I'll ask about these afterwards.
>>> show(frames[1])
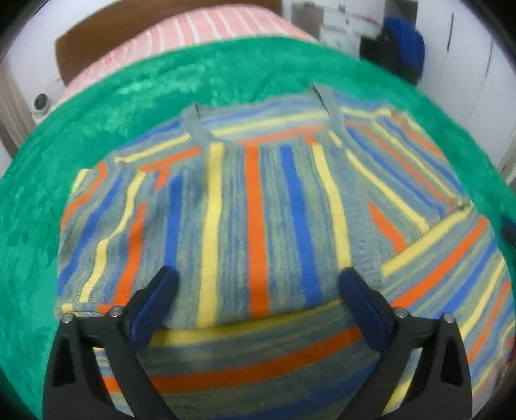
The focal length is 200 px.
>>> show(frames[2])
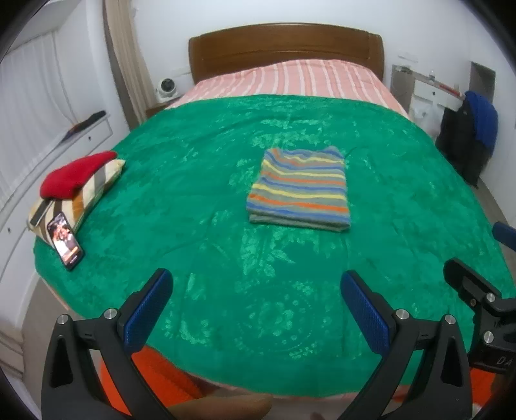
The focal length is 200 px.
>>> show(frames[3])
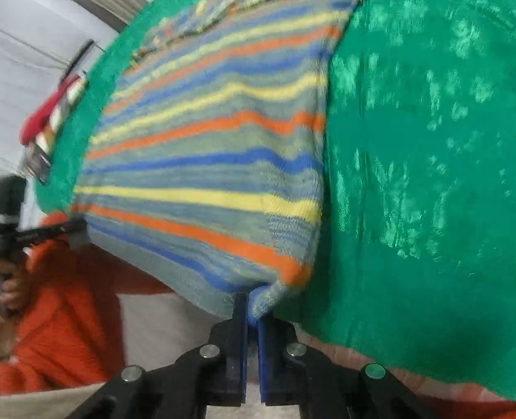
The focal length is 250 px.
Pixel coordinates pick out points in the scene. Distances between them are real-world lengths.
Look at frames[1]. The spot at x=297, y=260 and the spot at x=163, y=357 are 94 mm apart.
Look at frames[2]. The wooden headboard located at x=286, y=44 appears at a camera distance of 1222 mm.
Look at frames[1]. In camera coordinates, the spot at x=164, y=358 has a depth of 78 mm.
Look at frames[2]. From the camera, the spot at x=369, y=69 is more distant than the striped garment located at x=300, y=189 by 739 mm.
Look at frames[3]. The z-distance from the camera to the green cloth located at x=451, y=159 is 70 mm.
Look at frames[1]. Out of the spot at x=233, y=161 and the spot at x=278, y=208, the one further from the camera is the spot at x=233, y=161.
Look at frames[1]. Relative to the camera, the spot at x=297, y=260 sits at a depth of 108 mm.
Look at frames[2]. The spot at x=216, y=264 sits 303 mm from the camera.
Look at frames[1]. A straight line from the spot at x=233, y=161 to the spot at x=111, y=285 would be 126 mm long.
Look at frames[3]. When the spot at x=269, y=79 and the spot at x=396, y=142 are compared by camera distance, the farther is the spot at x=269, y=79.
